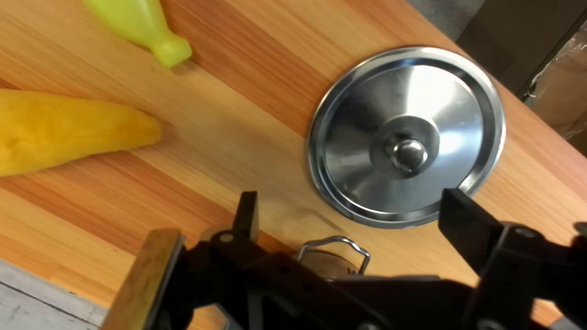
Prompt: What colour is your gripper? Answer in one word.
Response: Black

Prompt: From the camera, how far is point <201, 209> in centimeters?
Response: 19.5

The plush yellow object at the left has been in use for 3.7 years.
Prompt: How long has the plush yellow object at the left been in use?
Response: 3.7 years

Prompt: Find the depth of the lid at pixel <358, 165>. Measure in centimeters.
Response: 18.2

Prompt: Say the depth of point <526, 68>. Measure in centimeters.
Response: 40.6

Prompt: What's the distance to the spot at pixel <323, 263> from the camera position in centimeters?
Response: 19.8

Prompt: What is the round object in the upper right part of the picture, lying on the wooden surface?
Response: It is a shiny metal lid with a knob in the middle.

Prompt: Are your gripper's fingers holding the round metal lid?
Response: No, they aren't.

